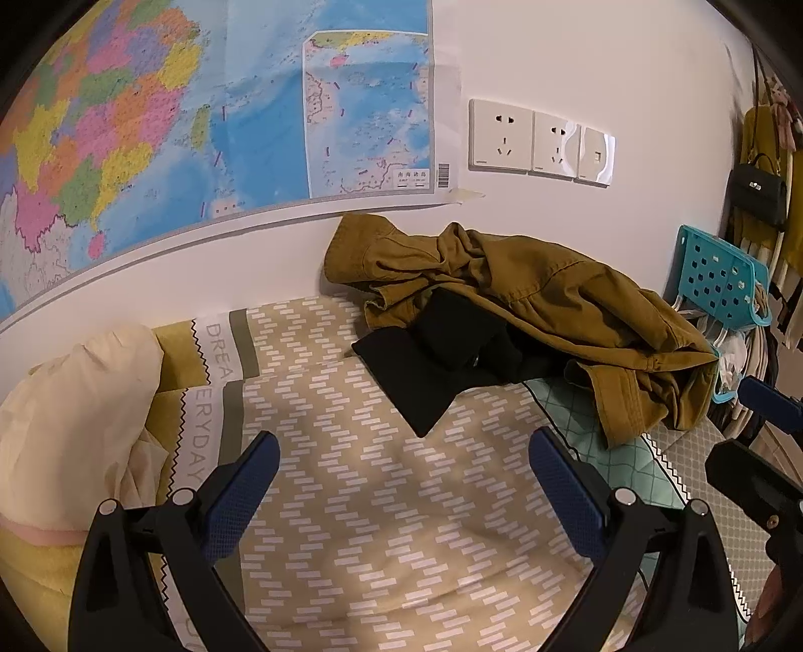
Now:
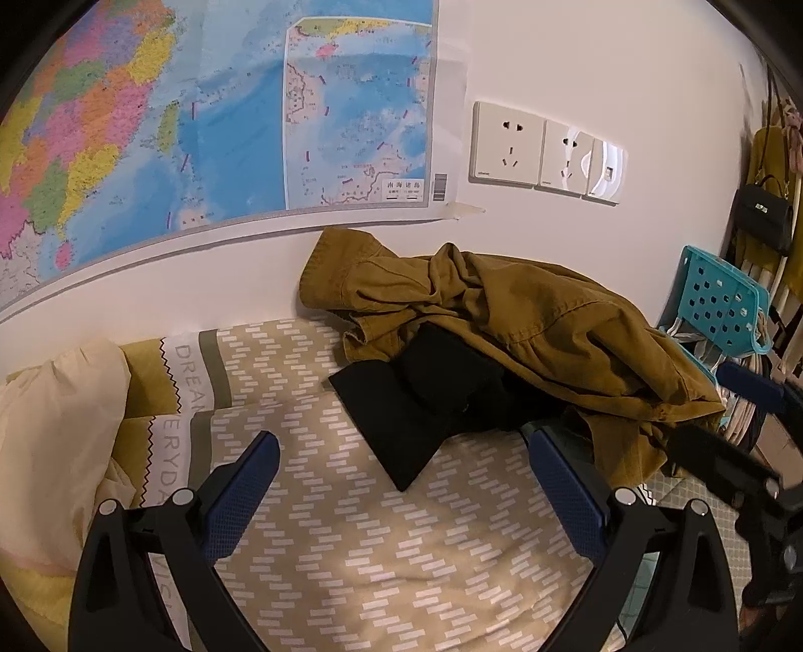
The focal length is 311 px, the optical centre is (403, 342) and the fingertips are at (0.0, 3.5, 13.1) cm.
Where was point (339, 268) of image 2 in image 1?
[358, 246]
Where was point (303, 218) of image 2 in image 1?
[325, 206]
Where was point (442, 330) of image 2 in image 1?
[452, 293]
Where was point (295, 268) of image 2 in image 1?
[319, 249]
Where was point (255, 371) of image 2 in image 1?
[282, 346]
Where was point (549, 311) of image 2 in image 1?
[544, 272]
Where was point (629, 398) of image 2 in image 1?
[624, 350]
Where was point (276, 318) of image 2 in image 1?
[302, 296]
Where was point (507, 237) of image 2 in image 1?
[507, 218]
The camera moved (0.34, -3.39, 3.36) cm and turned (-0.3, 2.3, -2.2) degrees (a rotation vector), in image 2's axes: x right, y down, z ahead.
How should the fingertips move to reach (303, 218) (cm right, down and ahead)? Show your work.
Same point in image 1: (325, 206)
Lens distortion: too large to triangulate
Estimated depth ≈ 24.2 cm
Right of the camera ≈ -8.6 cm
Down from the camera ≈ -10.7 cm
From the fingertips = (right, down, depth) - fingertips = (-8.6, -10.7, 24.2) - (0.0, 3.5, 13.1) = (-8.6, -14.2, 11.1) cm
Is that point where the fingertips would close? no
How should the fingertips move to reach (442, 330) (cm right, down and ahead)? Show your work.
Same point in image 1: (452, 293)
Lens distortion: small
Without the rotation = (452, 293) rotated by (0.3, -2.3, 2.2) degrees = (441, 293)
Shift in y = 293 - 330 = -37 px
Pixels from centre = 293 - 342 = -49 px
Depth = (focal length * move down - pixels from centre * move ahead) / shift = (311 * (-3.39) - (-49) * 3.36) / (-37) = (-1054.29 - (-164.64)) / (-37) = -889.65 / (-37) = 24.0 cm
Right of the camera = (x - centre x) * depth / focal length = (442 - 403) * 24.0 / 311 = 3.0 cm
Down from the camera = (y - centre y) * depth / focal length = (330 - 342) * 24.0 / 311 = -0.9 cm
From the fingertips = (right, down, depth) - fingertips = (3.0, -0.9, 24.0) - (0.0, 3.5, 13.1) = (3.0, -4.4, 10.9) cm
Is that point where the fingertips would close? no
